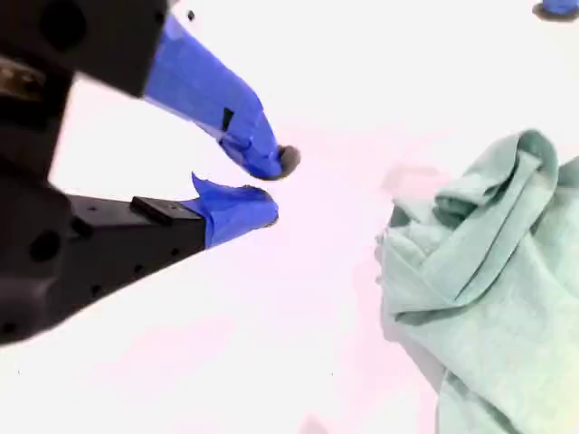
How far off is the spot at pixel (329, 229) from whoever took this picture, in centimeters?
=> approx. 29.0 centimeters
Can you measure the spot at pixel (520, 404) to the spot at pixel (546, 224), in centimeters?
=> approx. 10.4 centimeters
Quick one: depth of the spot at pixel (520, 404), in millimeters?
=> approx. 176 millimeters
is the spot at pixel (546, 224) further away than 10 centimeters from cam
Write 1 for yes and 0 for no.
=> 1
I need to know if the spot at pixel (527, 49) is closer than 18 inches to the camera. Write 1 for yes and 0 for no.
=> 1
